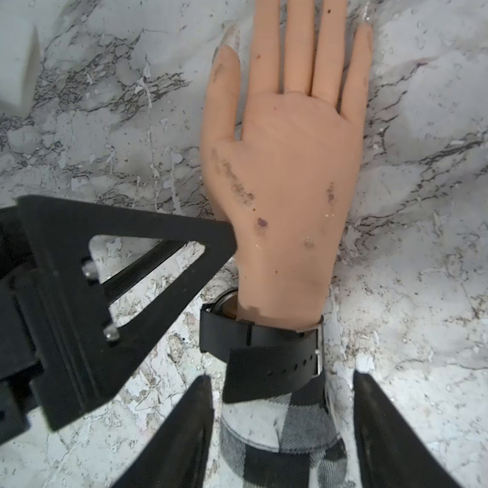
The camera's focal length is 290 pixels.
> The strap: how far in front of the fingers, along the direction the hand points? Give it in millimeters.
about 30 millimetres
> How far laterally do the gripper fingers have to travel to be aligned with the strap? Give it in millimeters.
left: 2 millimetres
